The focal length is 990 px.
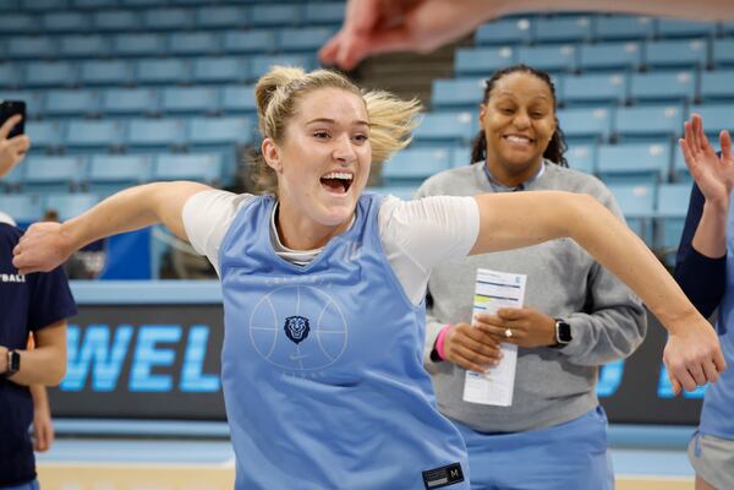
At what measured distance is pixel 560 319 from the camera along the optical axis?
278 centimetres

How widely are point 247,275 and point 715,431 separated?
1.21m

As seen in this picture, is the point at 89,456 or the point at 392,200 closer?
the point at 392,200

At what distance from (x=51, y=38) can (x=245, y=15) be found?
115 inches

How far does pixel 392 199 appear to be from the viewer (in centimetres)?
229

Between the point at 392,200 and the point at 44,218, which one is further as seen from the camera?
the point at 44,218

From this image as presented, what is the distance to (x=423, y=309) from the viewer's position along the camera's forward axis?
224 centimetres

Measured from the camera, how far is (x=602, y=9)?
84 centimetres

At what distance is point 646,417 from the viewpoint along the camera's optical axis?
5738 millimetres

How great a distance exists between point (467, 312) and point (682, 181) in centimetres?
716

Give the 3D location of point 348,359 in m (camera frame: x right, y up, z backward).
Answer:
(-0.04, -0.24, -2.08)

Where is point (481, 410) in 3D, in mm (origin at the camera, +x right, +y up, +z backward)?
(324, -470, -2805)

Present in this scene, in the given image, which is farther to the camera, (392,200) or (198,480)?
(198,480)

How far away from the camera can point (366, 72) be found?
45.3ft

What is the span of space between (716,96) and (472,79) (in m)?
2.69

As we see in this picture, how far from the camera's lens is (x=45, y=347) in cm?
304

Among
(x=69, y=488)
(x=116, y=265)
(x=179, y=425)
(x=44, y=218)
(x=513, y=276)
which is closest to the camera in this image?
(x=513, y=276)

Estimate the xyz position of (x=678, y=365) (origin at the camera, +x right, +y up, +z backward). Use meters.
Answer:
(0.58, -0.22, -1.84)

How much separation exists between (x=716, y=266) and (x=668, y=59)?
29.5 feet

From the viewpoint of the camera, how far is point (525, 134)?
2.90 meters

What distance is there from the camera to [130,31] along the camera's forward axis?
1442 cm

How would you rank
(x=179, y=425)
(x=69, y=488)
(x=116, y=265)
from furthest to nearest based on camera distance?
(x=116, y=265) > (x=179, y=425) > (x=69, y=488)

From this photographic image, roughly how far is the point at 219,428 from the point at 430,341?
3513 mm
